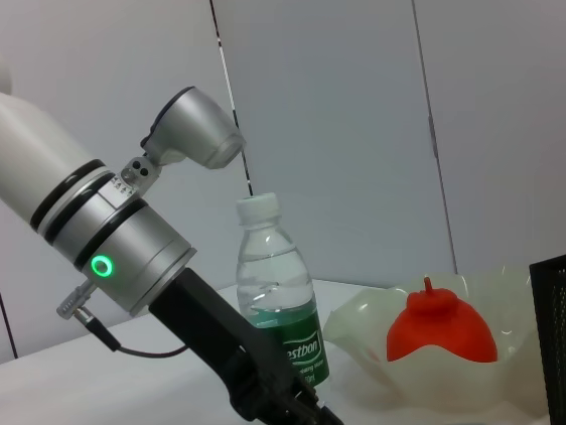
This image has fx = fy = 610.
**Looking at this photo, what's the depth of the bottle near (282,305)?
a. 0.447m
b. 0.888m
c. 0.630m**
a

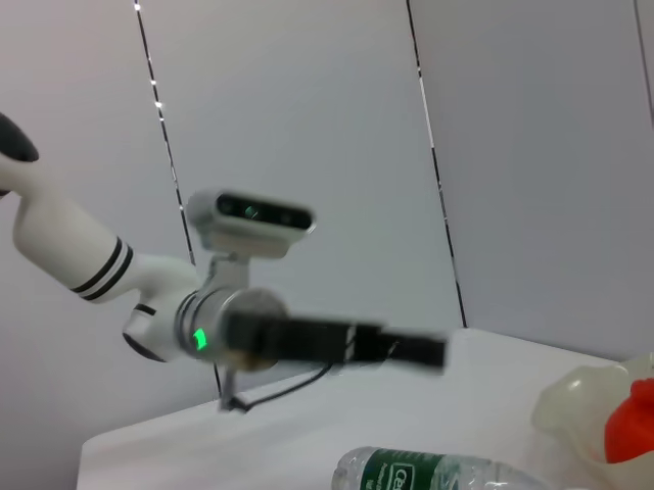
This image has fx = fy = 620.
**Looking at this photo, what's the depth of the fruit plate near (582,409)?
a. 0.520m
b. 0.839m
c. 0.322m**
a

